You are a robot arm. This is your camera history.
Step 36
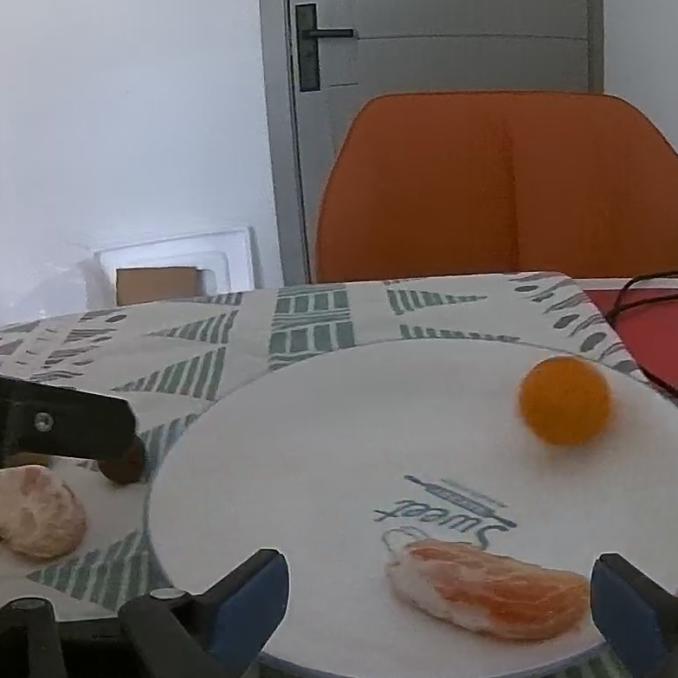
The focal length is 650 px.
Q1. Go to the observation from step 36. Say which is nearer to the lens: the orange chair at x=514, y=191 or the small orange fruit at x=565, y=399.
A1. the small orange fruit

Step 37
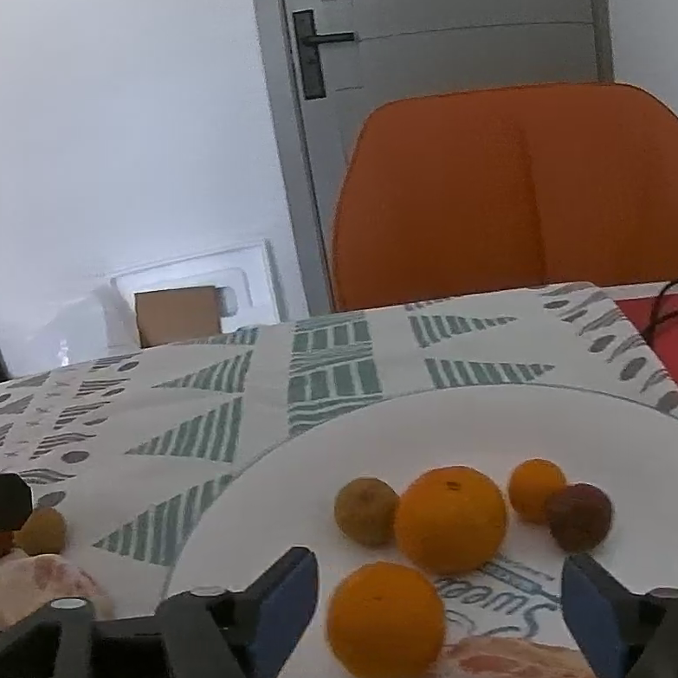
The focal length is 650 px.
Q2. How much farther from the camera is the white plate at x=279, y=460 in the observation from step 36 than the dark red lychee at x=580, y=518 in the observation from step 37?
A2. 40 mm

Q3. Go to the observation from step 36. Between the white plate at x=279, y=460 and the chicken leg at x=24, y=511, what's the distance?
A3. ~120 mm

